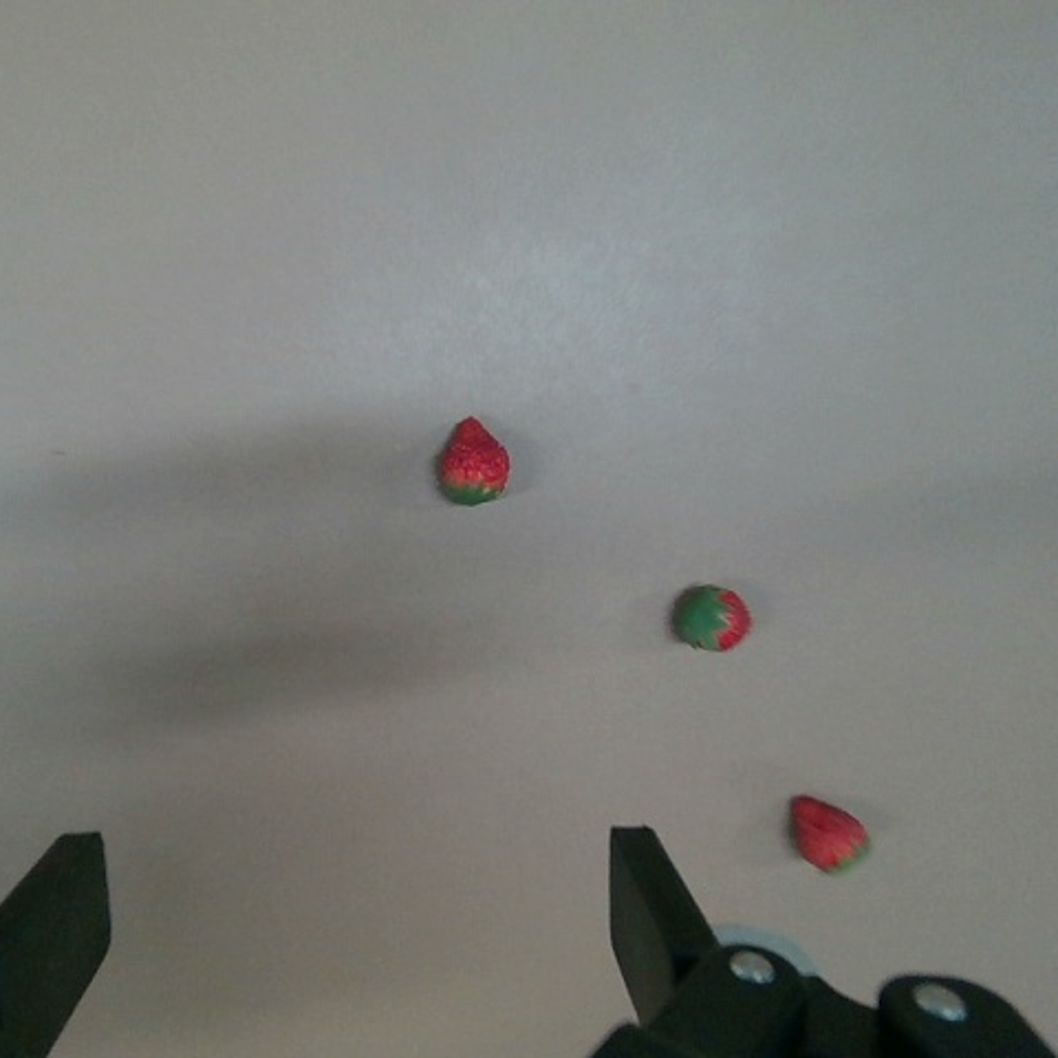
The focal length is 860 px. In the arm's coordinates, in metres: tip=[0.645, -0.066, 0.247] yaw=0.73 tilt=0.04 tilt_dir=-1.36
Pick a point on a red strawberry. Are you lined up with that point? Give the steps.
Red strawberry: pixel (829, 836)
Going straight down, the gripper lands at: (399, 575)
Offset right in the picture ≈ 0.211 m
Offset up in the picture ≈ -0.131 m
Picture right, in the arm's axes = (cos(yaw), sin(yaw)) = (cos(0.73), sin(0.73)) = (0.745, 0.667)
Picture up, in the arm's axes = (-sin(yaw), cos(yaw)) = (-0.667, 0.745)
Move = offset right · picture right + offset up · picture up = 0.211 · (0.745, 0.667) + (-0.131) · (-0.667, 0.745) = (0.245, 0.043) m
Goal = tip + move = (0.645, -0.066) + (0.245, 0.043) = (0.890, -0.023) m
Distance to move = √(0.245² + 0.043²) = 0.249 m
Lined up (within 0.02 m)? 0.249 ≥ 0.02, so no
